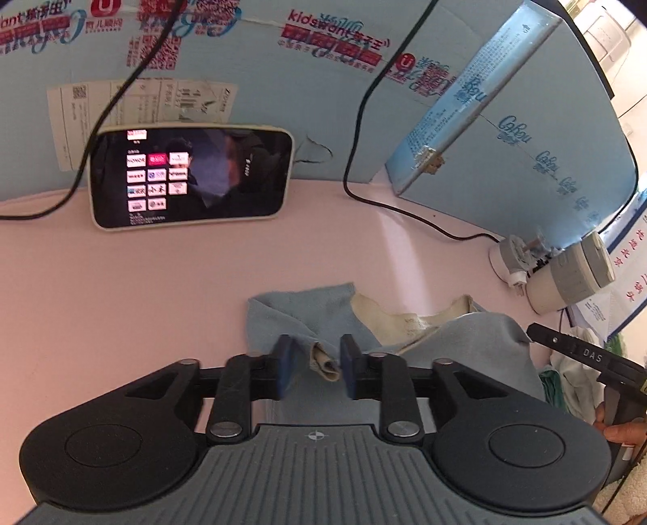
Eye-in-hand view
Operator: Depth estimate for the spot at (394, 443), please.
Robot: 2.2 inches
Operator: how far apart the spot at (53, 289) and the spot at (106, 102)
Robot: 4.9 inches
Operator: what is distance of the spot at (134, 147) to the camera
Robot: 6.3 inches
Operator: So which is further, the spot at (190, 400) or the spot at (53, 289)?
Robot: The spot at (53, 289)
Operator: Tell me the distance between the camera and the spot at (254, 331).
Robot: 7.5 inches
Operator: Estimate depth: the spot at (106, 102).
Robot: 5.3 inches
